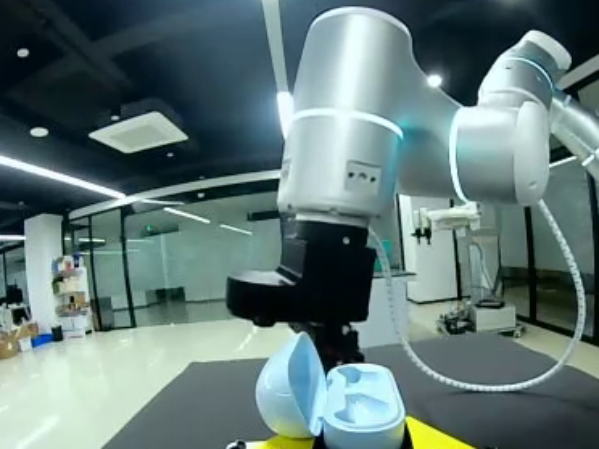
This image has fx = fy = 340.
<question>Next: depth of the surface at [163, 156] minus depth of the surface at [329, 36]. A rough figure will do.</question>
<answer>roughly 4.0 meters</answer>
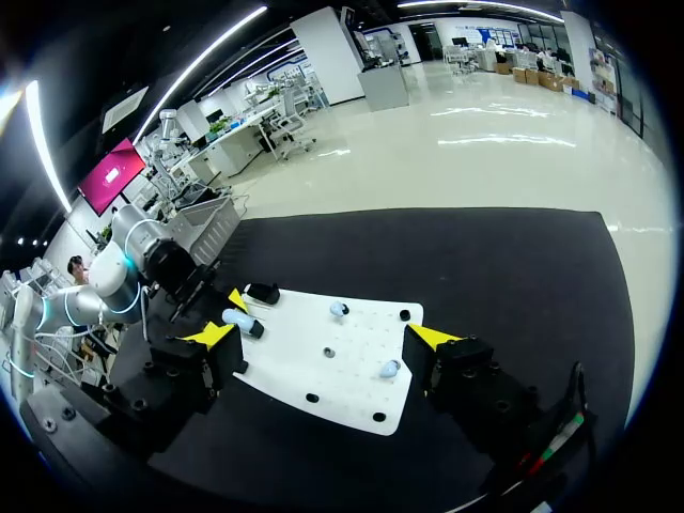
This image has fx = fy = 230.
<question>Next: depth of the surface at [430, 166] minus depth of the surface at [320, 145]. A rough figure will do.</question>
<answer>roughly -1.3 meters</answer>
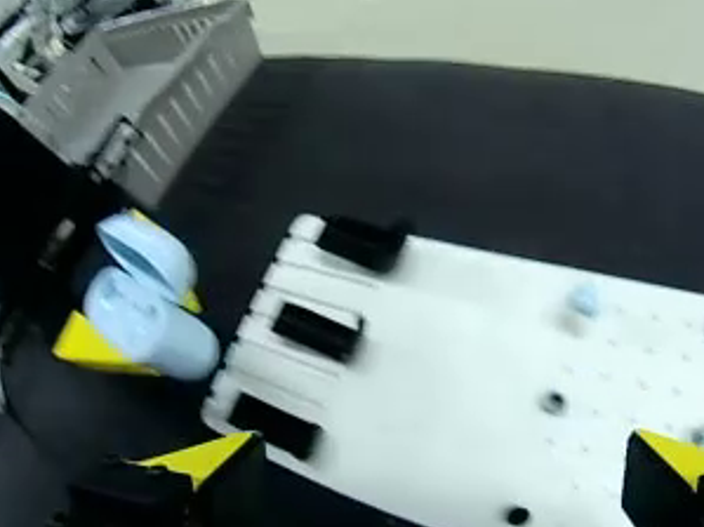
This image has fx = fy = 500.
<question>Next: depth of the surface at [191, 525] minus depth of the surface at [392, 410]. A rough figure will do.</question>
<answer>roughly -0.2 meters</answer>
